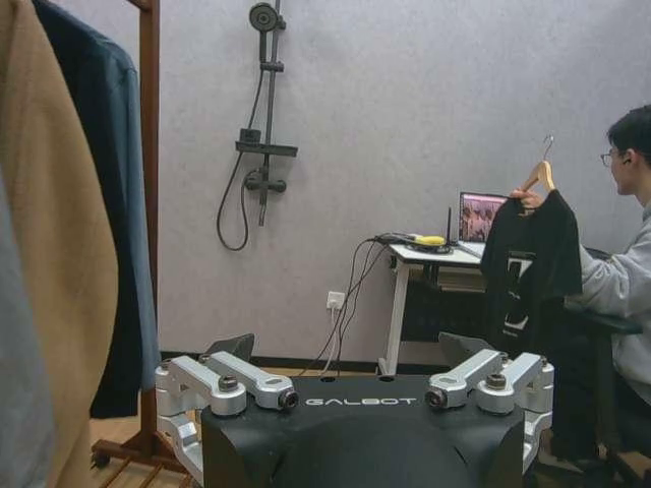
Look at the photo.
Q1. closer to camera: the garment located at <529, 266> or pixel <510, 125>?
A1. The garment located at <529, 266>.

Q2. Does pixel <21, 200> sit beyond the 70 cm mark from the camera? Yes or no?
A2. No.

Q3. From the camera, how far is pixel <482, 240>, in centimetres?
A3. Roughly 181.2 cm.

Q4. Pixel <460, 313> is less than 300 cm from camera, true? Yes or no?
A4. Yes.

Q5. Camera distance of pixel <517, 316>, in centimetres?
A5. Roughly 105.2 cm.

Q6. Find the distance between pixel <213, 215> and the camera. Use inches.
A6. Roughly 75.7 in.

